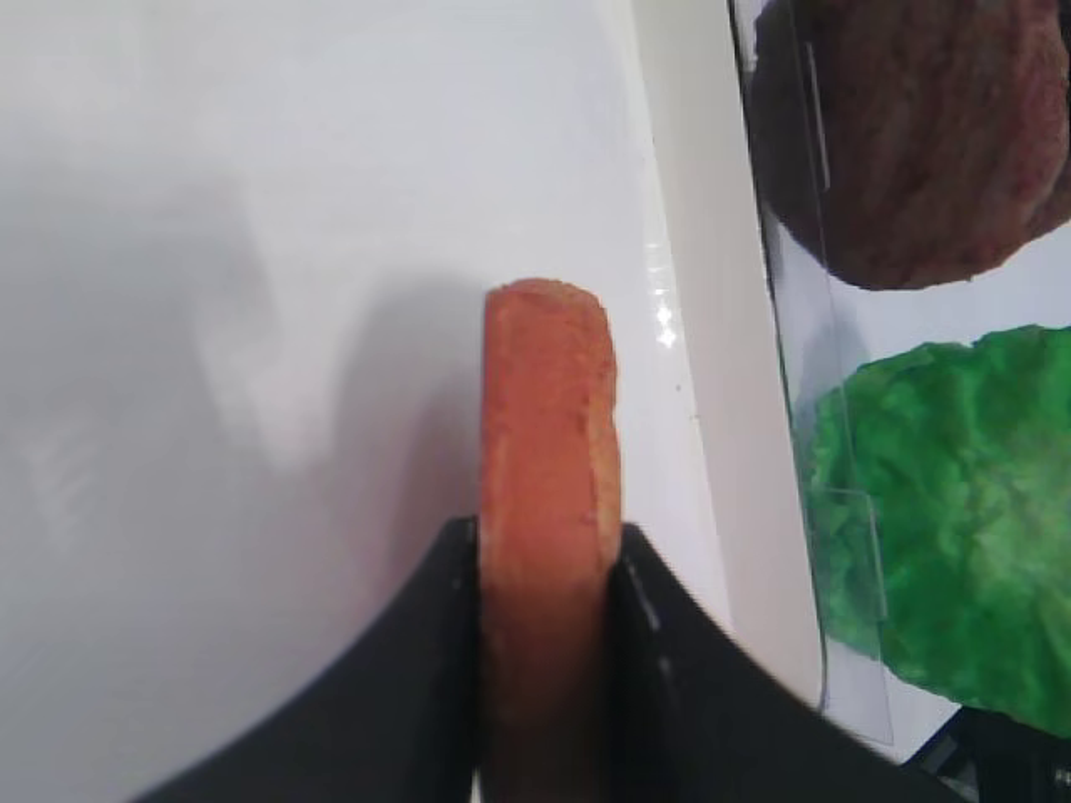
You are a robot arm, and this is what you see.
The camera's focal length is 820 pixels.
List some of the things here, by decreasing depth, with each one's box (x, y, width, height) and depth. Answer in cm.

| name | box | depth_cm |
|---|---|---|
| clear plastic container | [733, 0, 338, 746] | 27.4 |
| green lettuce leaf | [805, 326, 266, 412] | 23.8 |

